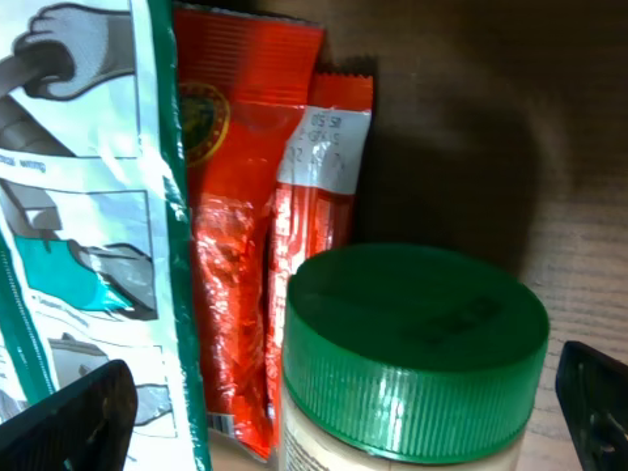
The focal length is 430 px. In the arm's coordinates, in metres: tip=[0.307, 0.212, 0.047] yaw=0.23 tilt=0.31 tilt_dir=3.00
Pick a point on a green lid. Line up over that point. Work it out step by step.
Green lid: at (415, 346)
Spot straight below the gripper: (334, 389)
Offset right in the picture ≈ 0.016 m
Offset up in the picture ≈ 0.013 m
Picture right, in the arm's axes = (cos(yaw), sin(yaw)) = (cos(0.23), sin(0.23)) = (0.974, 0.228)
Picture up, in the arm's axes = (-sin(yaw), cos(yaw)) = (-0.228, 0.974)
Move = offset right × picture right + offset up × picture up = 0.016 × (0.974, 0.228) + 0.013 × (-0.228, 0.974) = (0.013, 0.016) m
Target = tip + move = (0.307, 0.212) + (0.013, 0.016) = (0.320, 0.228) m
Length of the move = √(0.013² + 0.016²) = 0.021 m
Lined up before the move (within 0.02 m)? 0.021 ≥ 0.02, so no
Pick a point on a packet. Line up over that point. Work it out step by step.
Packet: at (55, 207)
Spot straight below the gripper: (334, 389)
Offset right in the picture ≈ -0.085 m
Offset up in the picture ≈ 0.032 m
Picture right, in the arm's axes = (cos(yaw), sin(yaw)) = (cos(0.23), sin(0.23)) = (0.974, 0.228)
Picture up, in the arm's axes = (-sin(yaw), cos(yaw)) = (-0.228, 0.974)
Move = offset right × picture right + offset up × picture up = -0.085 × (0.974, 0.228) + 0.032 × (-0.228, 0.974) = (-0.090, 0.012) m
Target = tip + move = (0.307, 0.212) + (-0.090, 0.012) = (0.217, 0.224) m
Length of the move = √((-0.090)² + 0.012²) = 0.091 m
Lined up before the move (within 0.02 m)? 0.091 ≥ 0.02, so no
